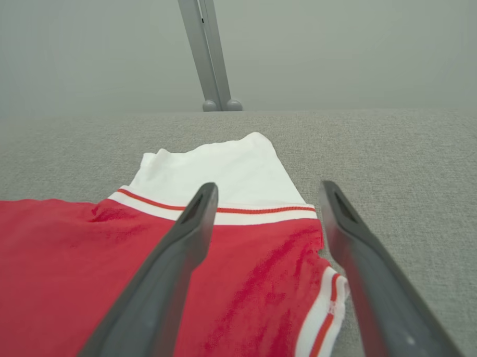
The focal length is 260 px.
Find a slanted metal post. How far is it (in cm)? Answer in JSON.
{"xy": [203, 45], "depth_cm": 58.3}
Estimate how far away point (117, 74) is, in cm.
66.4
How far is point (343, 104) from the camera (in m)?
0.615
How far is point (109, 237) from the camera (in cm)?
19.0
